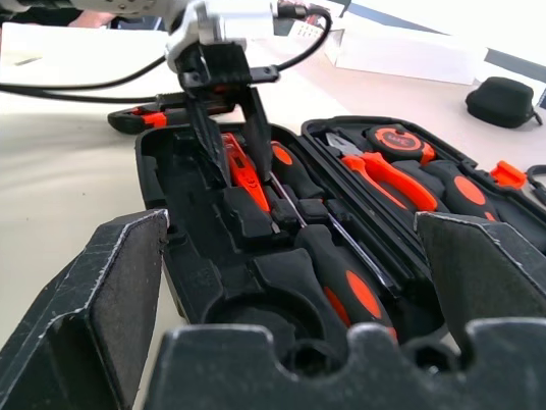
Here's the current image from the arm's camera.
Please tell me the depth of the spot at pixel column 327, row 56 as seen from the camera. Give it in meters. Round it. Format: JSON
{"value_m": 0.70}
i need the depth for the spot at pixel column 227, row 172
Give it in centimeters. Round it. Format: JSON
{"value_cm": 30}
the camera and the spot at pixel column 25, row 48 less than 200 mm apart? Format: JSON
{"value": false}
